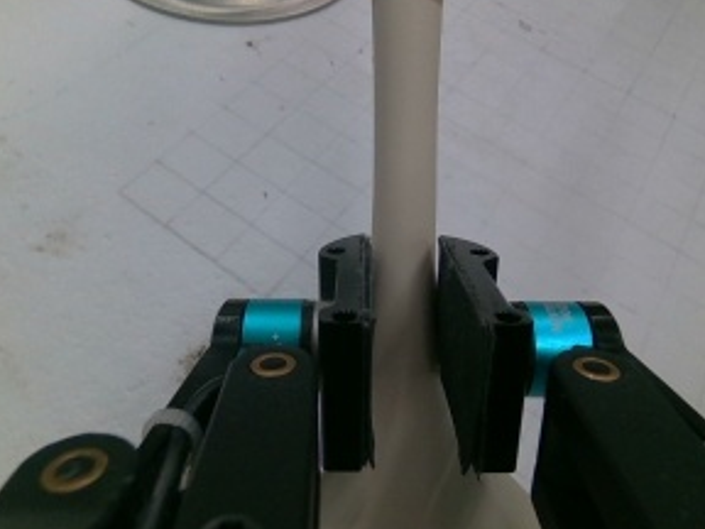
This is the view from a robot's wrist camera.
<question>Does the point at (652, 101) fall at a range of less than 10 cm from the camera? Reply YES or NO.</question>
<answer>NO</answer>
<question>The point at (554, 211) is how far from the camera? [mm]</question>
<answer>220 mm</answer>
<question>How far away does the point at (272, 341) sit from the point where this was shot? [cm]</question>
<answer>7.9 cm</answer>
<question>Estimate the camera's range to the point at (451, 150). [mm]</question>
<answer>230 mm</answer>
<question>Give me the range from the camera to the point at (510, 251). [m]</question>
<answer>0.207 m</answer>
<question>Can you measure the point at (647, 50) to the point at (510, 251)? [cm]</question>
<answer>16.7 cm</answer>
